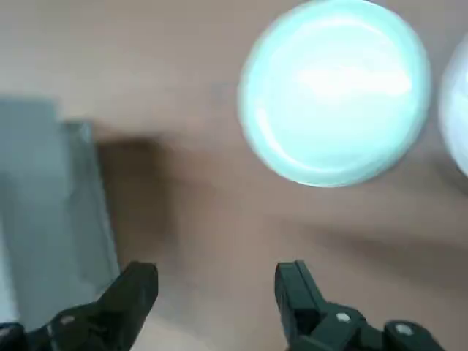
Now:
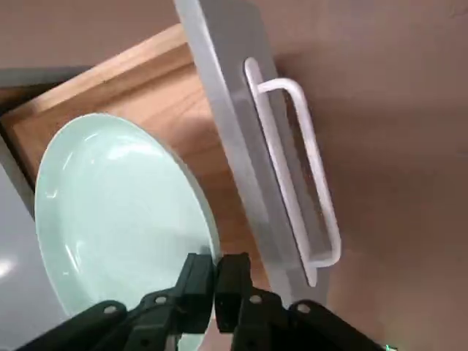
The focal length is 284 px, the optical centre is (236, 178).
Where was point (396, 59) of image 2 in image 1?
[246, 158]
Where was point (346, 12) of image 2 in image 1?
[208, 104]
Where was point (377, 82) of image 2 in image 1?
[231, 177]
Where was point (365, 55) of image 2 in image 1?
[222, 147]
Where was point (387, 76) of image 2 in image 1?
[239, 172]
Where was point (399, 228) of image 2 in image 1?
[251, 337]
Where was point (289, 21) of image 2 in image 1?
[167, 102]
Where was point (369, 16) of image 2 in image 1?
[225, 111]
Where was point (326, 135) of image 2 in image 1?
[191, 217]
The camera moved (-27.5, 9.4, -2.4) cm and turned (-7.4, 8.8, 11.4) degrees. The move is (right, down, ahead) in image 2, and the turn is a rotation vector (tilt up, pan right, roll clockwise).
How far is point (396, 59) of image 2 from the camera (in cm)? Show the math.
In image 1: (246, 158)
Lens distortion: small
With the camera's turn undone = (246, 158) rotated by (7.4, -8.8, -11.4) degrees = (194, 123)
Disparity in x = 194 - 396 = -202 px
Pixels from centre = 194 - 236 = -42 px
Depth = (focal length · move right - pixels from centre · move ahead) / disparity = (284 · (-27.5) - (-42) · (-2.4)) / (-202) = (-7810 - 100.8) / (-202) = -7910.8 / (-202) = 39.2 cm
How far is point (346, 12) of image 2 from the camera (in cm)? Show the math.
In image 1: (208, 104)
Lens distortion: small
With the camera's turn undone = (208, 104) rotated by (7.4, -8.8, -11.4) degrees = (142, 72)
Disparity in x = 142 - 346 = -204 px
Pixels from centre = 142 - 236 = -94 px
Depth = (focal length · move right - pixels from centre · move ahead) / disparity = (284 · (-27.5) - (-94) · (-2.4)) / (-204) = (-7810 - 225.6) / (-204) = -8035.6 / (-204) = 39.4 cm
